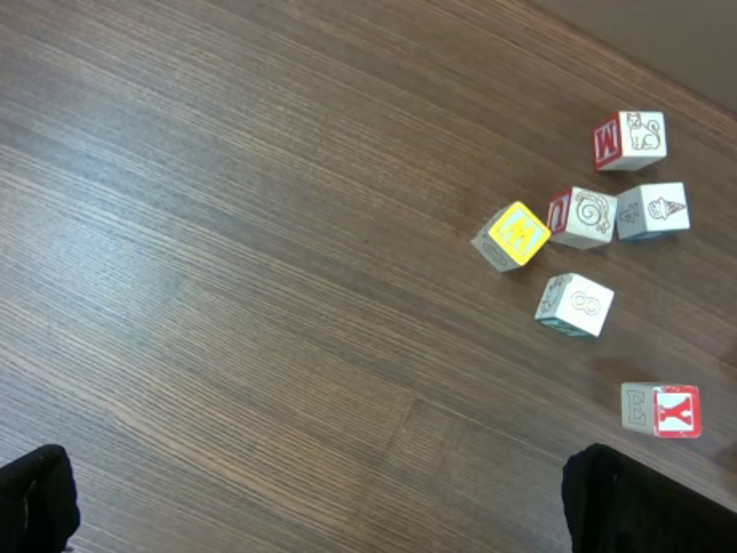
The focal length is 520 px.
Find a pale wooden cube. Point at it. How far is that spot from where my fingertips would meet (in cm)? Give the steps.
Where the fingertips would meet: pixel (323, 472), depth ≈ 9.5 cm
Pale wooden cube: pixel (581, 208), depth ≈ 31.9 cm
Forward = object depth - fingertip depth = 31.9 - 9.5 = 22.4 cm
Right of the fingertips ≈ 15.7 cm
Down from the fingertips ≈ -8.4 cm
Distance = √(forward² + right² + down²) = √(22.4² + 15.7² + (-8.4)²) = 28.6 cm
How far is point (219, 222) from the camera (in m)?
0.33
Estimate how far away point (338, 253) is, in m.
0.33
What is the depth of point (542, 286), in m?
0.34
